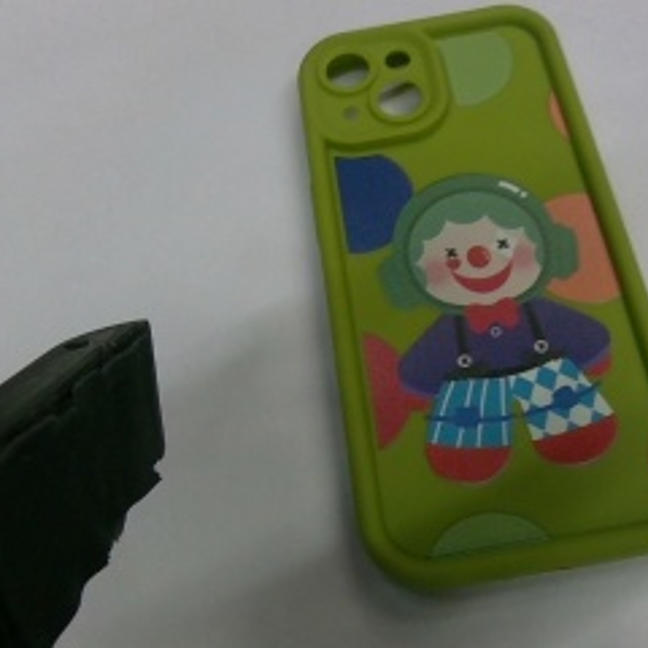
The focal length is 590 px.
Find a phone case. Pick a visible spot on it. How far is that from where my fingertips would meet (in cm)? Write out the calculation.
Where the fingertips would meet: at (444, 363), depth ~ 11.4 cm
Phone case: at (527, 465), depth ~ 12.8 cm
Forward = object depth - fingertip depth = 12.8 - 11.4 = 1.4 cm
Right of the fingertips ~ 2.0 cm
Down from the fingertips ~ 2.3 cm
Straight-line distance = sqrt(forward**2 + right**2 + down**2) = sqrt(1.4**2 + 2.0**2 + 2.3**2) = 3.4 cm
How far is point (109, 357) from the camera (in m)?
0.074
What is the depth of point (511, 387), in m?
0.134
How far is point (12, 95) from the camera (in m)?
0.189
